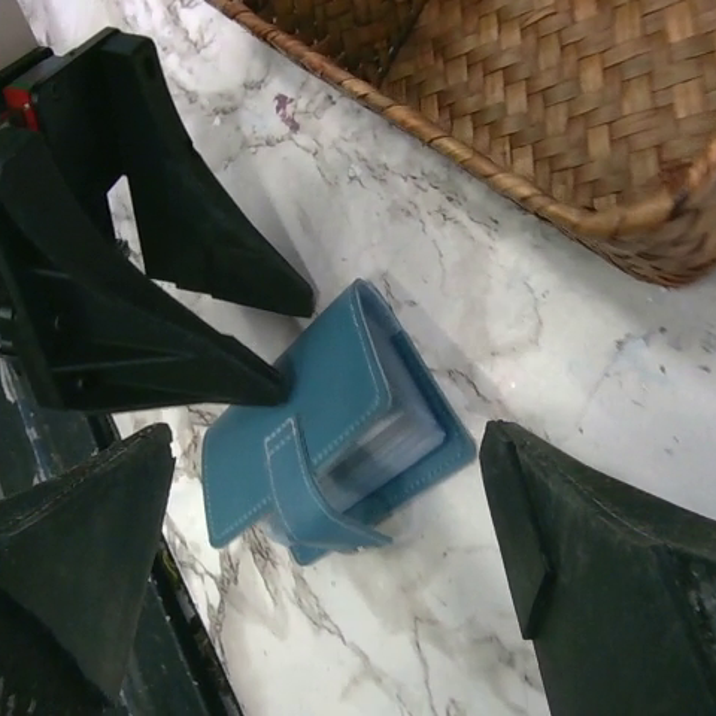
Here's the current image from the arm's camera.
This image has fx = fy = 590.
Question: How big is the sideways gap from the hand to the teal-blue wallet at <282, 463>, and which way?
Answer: 2.0 centimeters left, approximately.

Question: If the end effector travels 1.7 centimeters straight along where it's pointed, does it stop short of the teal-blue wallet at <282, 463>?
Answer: Yes.

